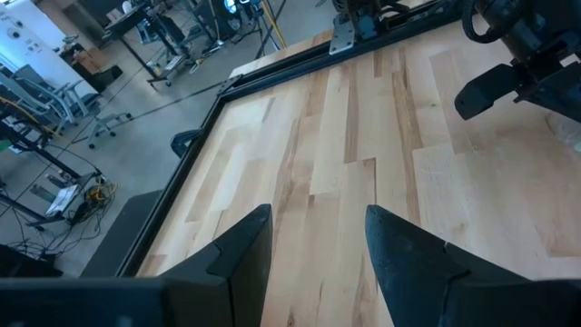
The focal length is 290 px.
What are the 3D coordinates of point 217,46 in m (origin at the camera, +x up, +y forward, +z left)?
(1.602, 3.935, 1.017)

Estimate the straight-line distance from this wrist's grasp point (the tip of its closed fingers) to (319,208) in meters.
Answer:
0.252

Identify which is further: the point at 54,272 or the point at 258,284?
the point at 54,272

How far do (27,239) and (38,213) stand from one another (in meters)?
0.271

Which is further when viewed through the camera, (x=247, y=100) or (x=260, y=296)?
(x=247, y=100)

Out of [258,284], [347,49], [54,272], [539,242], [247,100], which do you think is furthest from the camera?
[54,272]

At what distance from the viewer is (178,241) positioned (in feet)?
1.453

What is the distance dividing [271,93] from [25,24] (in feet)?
16.062

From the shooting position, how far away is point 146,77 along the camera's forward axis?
4614 millimetres

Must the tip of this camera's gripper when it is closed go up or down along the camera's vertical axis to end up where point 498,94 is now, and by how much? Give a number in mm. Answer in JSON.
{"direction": "up", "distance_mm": 81}

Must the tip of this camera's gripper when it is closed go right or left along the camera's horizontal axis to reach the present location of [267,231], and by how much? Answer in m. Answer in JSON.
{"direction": "left", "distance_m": 0.018}

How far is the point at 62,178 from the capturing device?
2967 millimetres

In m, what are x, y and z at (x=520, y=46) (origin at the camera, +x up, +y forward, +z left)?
(0.108, 0.263, -0.206)

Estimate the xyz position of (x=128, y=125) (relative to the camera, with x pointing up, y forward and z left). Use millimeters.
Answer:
(518, 3762, 2120)

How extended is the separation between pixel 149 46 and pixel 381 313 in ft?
16.767

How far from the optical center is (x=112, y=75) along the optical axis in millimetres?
4510

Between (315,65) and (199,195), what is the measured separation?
1.110ft

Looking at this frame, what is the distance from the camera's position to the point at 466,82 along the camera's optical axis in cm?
38.3

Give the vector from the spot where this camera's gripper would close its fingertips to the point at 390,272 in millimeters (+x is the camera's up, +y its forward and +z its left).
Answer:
(-12, -24, -18)

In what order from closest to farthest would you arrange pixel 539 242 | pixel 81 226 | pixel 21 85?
pixel 539 242, pixel 81 226, pixel 21 85

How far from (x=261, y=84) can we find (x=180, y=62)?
154.71 inches

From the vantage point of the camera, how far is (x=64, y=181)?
2.945m

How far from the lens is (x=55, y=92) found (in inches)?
145.67

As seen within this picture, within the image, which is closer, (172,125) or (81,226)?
(81,226)

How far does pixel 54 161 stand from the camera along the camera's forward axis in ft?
9.363

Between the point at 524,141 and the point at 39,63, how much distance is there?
5.164m

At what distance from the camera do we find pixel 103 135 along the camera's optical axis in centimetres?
384.1
